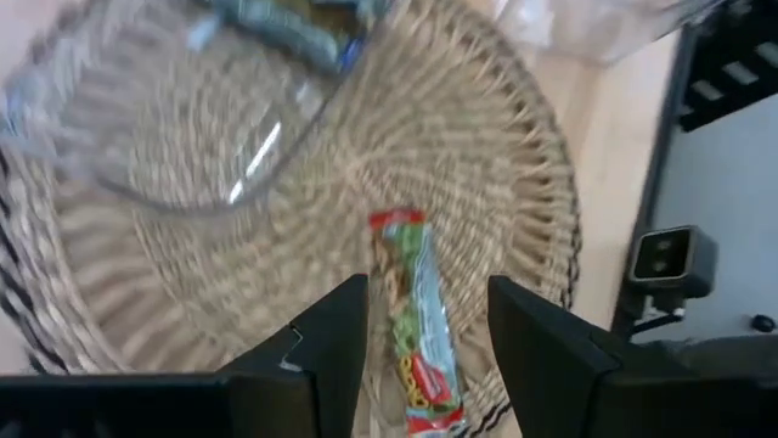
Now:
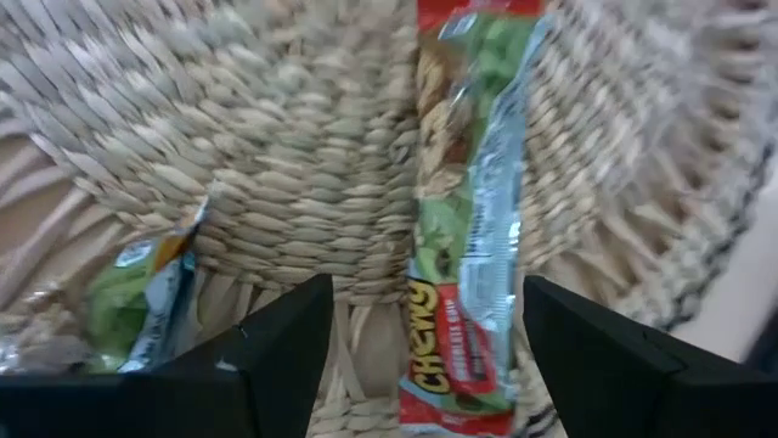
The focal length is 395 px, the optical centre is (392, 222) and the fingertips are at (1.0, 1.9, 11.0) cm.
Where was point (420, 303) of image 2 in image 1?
[404, 365]
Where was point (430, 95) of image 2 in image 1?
[385, 266]
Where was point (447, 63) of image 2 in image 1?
[390, 247]
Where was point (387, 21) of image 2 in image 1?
[355, 230]
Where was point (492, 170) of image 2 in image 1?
[424, 290]
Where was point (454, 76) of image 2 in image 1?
[394, 252]
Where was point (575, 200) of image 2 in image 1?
[474, 288]
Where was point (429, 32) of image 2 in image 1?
[377, 232]
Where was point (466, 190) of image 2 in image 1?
[413, 304]
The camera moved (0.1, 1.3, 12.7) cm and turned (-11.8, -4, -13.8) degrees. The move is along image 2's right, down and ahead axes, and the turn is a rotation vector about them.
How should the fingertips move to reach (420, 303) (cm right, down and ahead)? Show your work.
Match in image 1: (404, 365)
Lens distortion: small
Corrected for the turn = (404, 365) rotated by (11.8, 4, 13.8) degrees = (407, 281)
Disparity in y = 281 − 303 = -22 px
Pixels from centre = 281 − 222 = 59 px
Depth = (focal length × move down − pixels from centre × move ahead) / disparity = (395 × 1.3 − 59 × 12.7) / (-22) = (513.5 − 749.3) / (-22) = -235.8 / (-22) = 10.7 cm
Right of the camera = (x − centre x) × depth / focal length = (420 − 392) × 10.7 / 395 = 0.8 cm
Down from the camera = (y − centre y) × depth / focal length = (303 − 222) × 10.7 / 395 = 2.2 cm
Offset = (right, down, depth) − fingertips = (0.8, 2.2, 10.7) − (1.0, 1.9, 11.0) = (-0.2, 0.3, -0.3) cm
If I closed now, would that point be between the fingertips? yes
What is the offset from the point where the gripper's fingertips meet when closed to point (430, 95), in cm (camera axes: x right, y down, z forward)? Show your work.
Match in image 1: (385, 266)
Lens distortion: small
Corrected for the turn = (385, 266) rotated by (11.8, 4, 13.8) degrees = (412, 185)
Disparity in y = 185 − 95 = 90 px
Pixels from centre = 185 − 222 = -37 px
Depth = (focal length × move down − pixels from centre × move ahead) / disparity = (395 × 1.3 − (-37) × 12.7) / 90 = (513.5 − (-469.9)) / 90 = 983.4 / 90 = 10.9 cm
Right of the camera = (x − centre x) × depth / focal length = (430 − 392) × 10.9 / 395 = 1.0 cm
Down from the camera = (y − centre y) × depth / focal length = (95 − 222) × 10.9 / 395 = -3.5 cm
Offset = (right, down, depth) − fingertips = (1.0, -3.5, 10.9) − (1.0, 1.9, 11.0) = (0.0, -5.4, -0.1) cm
If I closed now, would that point be between the fingertips? no
